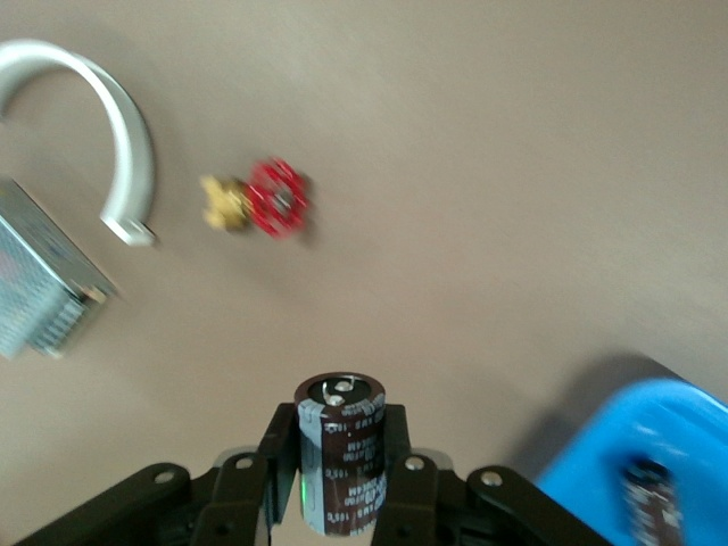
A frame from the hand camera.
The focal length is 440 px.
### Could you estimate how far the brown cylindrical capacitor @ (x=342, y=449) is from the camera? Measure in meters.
0.134 m

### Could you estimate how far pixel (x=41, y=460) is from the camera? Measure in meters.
0.430 m

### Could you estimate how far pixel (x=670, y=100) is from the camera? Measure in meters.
0.263 m

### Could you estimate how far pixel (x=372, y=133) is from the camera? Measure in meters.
0.305 m

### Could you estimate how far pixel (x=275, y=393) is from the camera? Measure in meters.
0.359 m

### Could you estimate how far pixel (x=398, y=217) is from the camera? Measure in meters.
0.311 m

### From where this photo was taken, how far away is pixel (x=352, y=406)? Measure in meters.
0.134 m

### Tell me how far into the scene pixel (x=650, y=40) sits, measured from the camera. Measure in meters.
0.260 m

